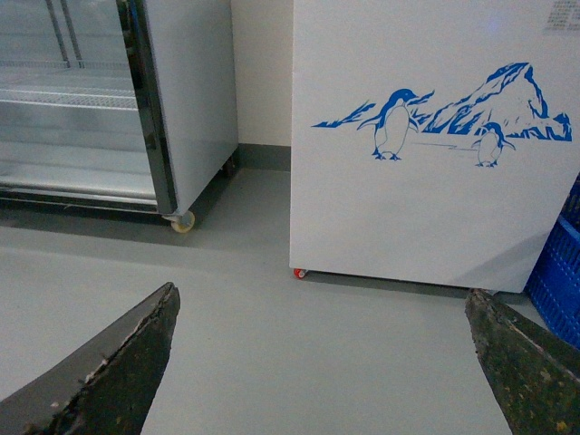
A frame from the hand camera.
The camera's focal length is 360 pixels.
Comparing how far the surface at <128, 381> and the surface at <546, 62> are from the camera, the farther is the surface at <546, 62>.
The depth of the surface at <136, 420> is 8.0 centimeters.
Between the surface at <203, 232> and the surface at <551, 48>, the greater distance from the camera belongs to the surface at <203, 232>.
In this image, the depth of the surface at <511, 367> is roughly 8.1 centimeters.
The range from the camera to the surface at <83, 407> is 6.1 centimeters.
